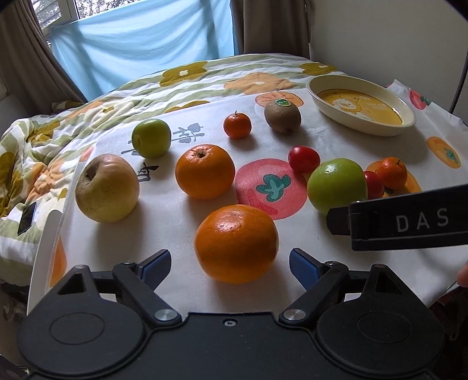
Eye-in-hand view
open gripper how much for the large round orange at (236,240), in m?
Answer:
about 0.057 m
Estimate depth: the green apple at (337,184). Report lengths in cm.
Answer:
about 16.4 cm
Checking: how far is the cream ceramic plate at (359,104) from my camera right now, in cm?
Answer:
about 31.3 cm
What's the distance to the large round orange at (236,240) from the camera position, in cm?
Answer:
about 13.7 cm
